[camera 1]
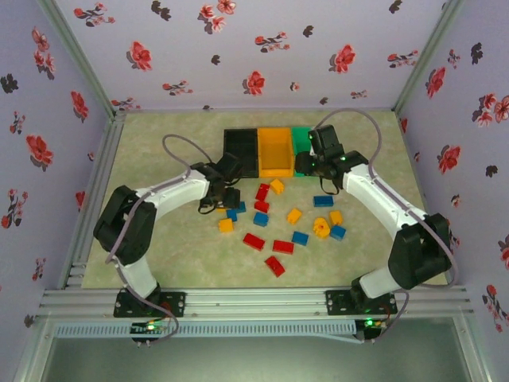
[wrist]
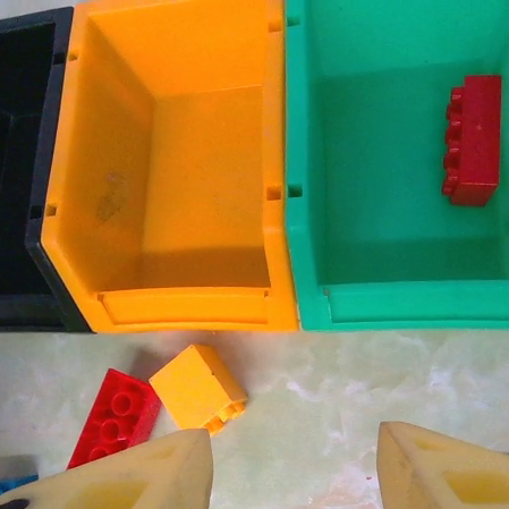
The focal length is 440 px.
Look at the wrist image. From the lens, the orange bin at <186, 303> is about 23.3 centimetres away.
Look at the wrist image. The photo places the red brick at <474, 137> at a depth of 23.0 centimetres.
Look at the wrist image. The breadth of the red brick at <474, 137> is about 2.9 centimetres.
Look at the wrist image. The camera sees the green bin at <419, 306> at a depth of 21.2 centimetres.
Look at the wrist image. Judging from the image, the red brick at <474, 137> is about 7.0 centimetres long.
